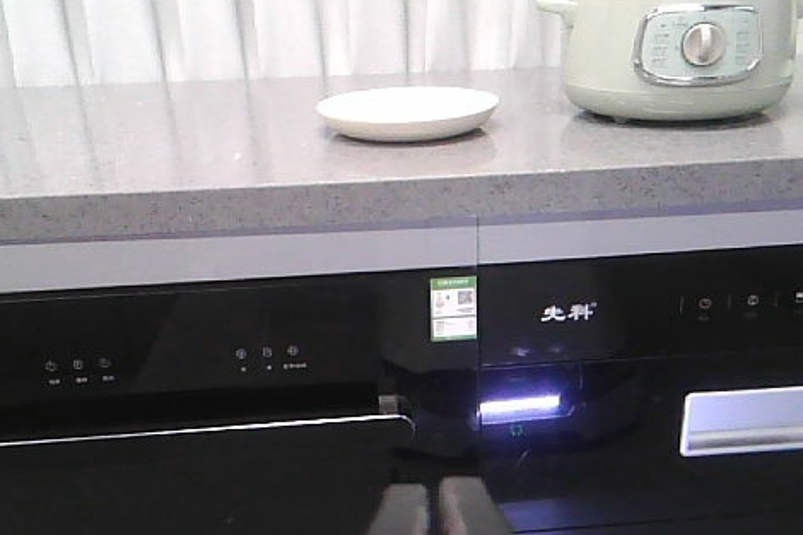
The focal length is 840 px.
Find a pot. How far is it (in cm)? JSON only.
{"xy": [706, 53], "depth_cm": 80.5}
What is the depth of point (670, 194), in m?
0.755
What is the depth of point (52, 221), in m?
0.727
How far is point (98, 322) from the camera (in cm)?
77.2
